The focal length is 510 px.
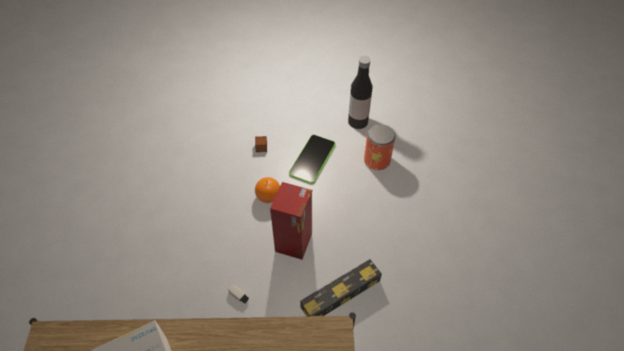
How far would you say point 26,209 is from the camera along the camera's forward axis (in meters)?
1.30

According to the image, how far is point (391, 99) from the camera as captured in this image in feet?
5.07

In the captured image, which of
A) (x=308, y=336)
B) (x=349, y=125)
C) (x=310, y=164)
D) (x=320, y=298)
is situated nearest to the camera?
(x=308, y=336)

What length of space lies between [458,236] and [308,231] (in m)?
0.38

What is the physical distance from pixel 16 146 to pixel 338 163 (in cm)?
90.0

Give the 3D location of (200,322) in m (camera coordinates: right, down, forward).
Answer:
(-0.164, 0.215, 0.751)

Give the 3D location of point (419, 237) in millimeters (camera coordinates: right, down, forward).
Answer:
(264, 153, 1258)

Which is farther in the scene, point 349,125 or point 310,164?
point 349,125

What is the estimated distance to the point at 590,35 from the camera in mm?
1734

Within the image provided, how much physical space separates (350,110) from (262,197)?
0.36 metres

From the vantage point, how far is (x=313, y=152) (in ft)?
4.63

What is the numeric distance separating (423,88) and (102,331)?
1.17 meters

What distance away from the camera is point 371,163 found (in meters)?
1.36

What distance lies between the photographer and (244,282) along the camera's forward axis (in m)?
1.19

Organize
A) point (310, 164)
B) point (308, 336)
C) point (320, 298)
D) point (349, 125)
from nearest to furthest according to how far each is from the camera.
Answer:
point (308, 336) → point (320, 298) → point (310, 164) → point (349, 125)

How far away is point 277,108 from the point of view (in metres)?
1.52

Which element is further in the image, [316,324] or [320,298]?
[320,298]

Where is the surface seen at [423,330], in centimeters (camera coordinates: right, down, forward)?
(24.2, 33.8, 111.8)

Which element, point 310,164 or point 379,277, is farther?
point 310,164

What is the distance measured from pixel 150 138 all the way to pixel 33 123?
353 millimetres

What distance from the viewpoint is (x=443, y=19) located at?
1787 millimetres

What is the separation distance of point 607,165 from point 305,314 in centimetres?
92.4

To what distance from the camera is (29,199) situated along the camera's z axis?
4.342 feet
